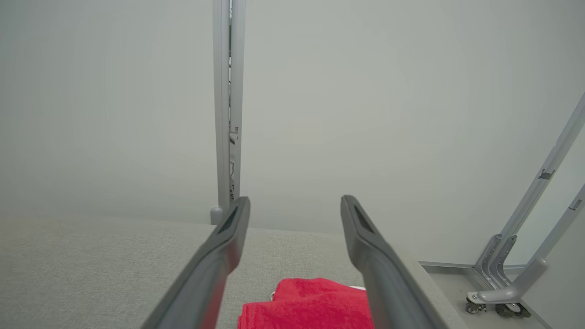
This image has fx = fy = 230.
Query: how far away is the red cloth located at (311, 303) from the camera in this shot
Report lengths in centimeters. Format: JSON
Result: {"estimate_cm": 23.6}
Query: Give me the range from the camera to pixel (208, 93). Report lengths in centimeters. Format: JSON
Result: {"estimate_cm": 57.3}
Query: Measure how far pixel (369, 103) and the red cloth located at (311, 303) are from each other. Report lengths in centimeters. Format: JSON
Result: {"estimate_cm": 53.7}
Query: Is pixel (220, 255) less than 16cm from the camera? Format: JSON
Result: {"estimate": true}
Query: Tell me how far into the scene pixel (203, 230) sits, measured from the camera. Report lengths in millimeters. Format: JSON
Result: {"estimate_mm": 436}
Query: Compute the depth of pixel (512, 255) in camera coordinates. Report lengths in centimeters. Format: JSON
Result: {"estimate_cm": 81.9}
